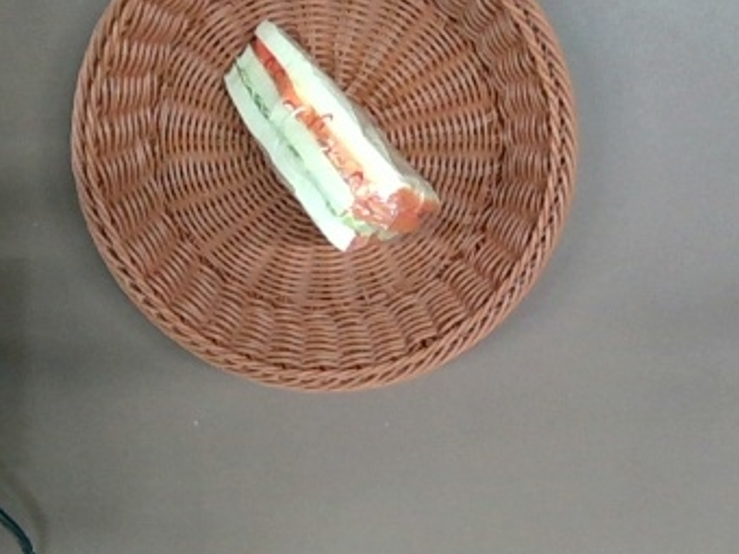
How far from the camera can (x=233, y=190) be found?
54.0 centimetres

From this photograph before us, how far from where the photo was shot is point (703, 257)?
567mm

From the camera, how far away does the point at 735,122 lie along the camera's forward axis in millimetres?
544

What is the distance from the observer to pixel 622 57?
532 mm

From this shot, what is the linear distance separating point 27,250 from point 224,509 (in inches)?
9.06

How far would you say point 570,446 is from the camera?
0.604 m

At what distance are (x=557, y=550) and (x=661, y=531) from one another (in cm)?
7.8

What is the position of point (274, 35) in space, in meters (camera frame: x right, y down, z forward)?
(-0.055, -0.141, 0.492)

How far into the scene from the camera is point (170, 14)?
0.491 meters

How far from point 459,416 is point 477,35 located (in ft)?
0.850

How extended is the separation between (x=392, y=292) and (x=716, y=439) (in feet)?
0.857

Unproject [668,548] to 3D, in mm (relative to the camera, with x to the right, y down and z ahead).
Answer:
(223, 203, 627)

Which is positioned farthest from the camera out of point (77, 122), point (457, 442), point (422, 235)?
point (457, 442)

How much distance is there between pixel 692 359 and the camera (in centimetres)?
58.7

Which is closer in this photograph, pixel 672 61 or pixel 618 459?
pixel 672 61

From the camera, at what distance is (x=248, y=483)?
609 millimetres

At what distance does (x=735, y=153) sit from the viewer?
549 mm

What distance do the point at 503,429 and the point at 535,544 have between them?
98mm

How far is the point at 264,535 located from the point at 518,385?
21.7 cm

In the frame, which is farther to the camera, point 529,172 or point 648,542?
point 648,542

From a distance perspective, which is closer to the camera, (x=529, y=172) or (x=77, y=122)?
(x=77, y=122)

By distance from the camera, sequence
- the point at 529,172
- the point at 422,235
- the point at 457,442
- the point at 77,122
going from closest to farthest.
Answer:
1. the point at 77,122
2. the point at 529,172
3. the point at 422,235
4. the point at 457,442

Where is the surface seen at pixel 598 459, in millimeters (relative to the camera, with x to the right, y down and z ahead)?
(165, 132, 607)
